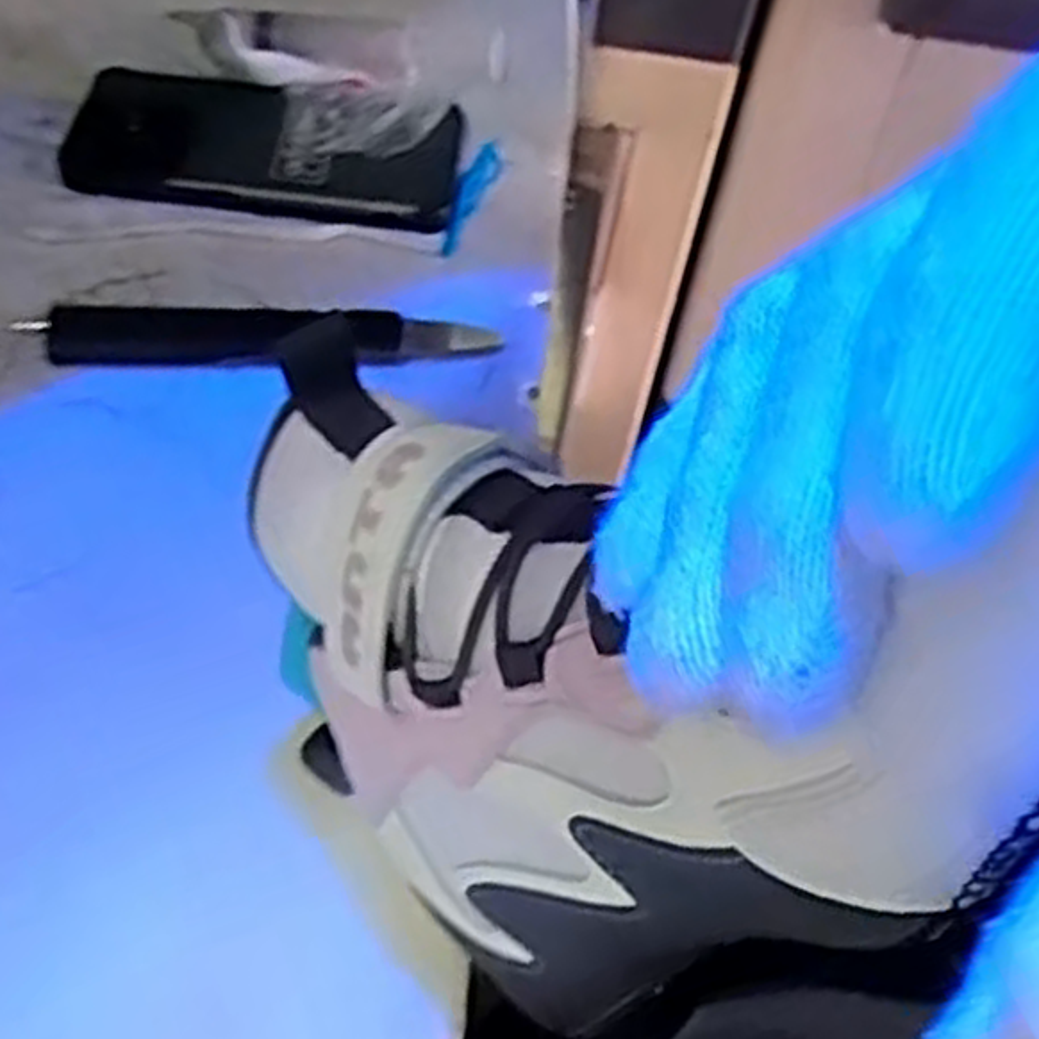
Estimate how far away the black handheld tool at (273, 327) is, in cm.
49.0
